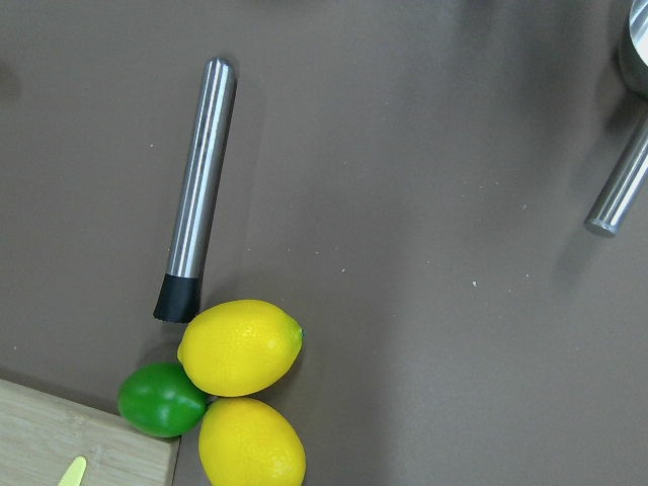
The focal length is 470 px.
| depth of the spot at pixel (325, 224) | 36.3 centimeters. |
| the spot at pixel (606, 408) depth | 32.8 centimeters. |
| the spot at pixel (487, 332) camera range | 34.2 centimeters. |
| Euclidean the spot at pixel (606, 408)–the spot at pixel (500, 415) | 7.2 centimeters. |
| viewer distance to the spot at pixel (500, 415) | 34.1 centimeters. |
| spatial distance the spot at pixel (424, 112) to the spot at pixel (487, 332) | 16.9 centimeters. |
